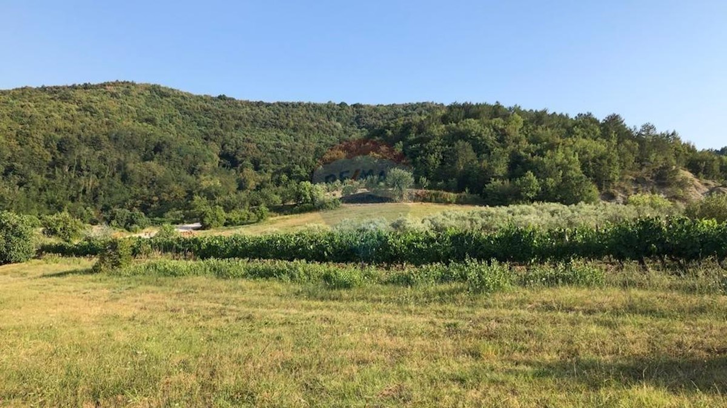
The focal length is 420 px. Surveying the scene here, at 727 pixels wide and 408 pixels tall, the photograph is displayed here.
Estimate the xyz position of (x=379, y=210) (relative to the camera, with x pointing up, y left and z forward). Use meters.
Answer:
(-0.55, -1.40, 36.09)

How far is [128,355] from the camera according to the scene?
5.55 m

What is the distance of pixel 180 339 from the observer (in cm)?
651

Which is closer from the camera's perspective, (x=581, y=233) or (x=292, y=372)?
(x=292, y=372)

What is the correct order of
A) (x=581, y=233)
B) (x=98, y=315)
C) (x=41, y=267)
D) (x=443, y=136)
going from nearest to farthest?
(x=98, y=315)
(x=581, y=233)
(x=41, y=267)
(x=443, y=136)

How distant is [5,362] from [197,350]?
2.33m

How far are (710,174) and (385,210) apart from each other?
176ft

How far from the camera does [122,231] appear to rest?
2203 inches

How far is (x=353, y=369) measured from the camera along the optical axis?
15.4ft

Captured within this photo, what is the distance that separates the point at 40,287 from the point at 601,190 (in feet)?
190

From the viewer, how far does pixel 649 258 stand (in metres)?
11.0

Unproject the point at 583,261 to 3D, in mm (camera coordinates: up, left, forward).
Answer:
(-1566, -6005, 11352)

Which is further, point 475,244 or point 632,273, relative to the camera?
point 475,244

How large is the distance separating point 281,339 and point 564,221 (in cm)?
2024

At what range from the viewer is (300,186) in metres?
50.5

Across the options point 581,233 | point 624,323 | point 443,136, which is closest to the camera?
point 624,323

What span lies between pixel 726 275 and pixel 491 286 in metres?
4.41

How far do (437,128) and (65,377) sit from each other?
183 feet

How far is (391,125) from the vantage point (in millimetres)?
59562

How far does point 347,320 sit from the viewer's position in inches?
292

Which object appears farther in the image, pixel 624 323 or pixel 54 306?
pixel 54 306

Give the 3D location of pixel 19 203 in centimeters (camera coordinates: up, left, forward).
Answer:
(6, 6460, 7800)

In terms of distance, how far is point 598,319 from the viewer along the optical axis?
6293 mm
